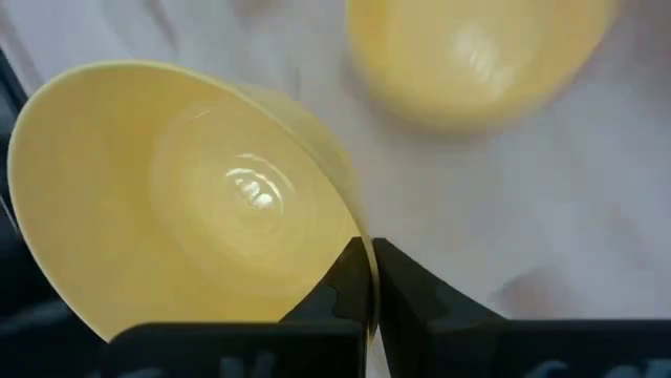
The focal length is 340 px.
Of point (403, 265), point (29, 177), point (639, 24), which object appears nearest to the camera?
point (403, 265)

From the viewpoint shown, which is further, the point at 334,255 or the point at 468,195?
the point at 468,195

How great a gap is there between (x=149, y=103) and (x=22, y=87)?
0.877 ft

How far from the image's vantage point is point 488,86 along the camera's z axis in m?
0.192

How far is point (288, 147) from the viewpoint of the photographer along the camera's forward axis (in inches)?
5.04

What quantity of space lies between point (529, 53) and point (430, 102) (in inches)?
2.25

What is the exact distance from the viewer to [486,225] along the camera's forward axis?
0.667 feet

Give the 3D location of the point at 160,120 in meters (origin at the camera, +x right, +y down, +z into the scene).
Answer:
(-0.064, -0.026, 0.123)

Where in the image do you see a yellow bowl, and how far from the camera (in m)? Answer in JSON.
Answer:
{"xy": [189, 200], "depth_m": 0.141}

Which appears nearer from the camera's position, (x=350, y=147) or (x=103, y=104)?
(x=103, y=104)

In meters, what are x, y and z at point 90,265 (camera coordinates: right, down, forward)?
(-0.092, 0.028, 0.126)

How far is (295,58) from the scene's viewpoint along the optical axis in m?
0.224

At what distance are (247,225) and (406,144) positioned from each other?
11.5 centimetres

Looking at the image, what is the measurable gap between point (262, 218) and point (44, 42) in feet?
0.928

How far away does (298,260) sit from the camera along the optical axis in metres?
0.139

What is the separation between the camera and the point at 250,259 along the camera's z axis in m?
0.145

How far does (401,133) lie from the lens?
211 mm

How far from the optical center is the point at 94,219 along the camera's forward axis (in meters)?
0.127
